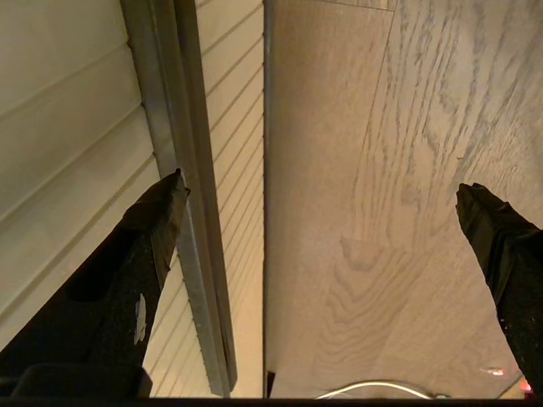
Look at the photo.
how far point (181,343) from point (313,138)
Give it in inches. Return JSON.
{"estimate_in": 11.3}

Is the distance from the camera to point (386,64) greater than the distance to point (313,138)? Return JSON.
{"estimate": false}

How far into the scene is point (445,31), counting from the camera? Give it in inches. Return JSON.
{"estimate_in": 12.8}

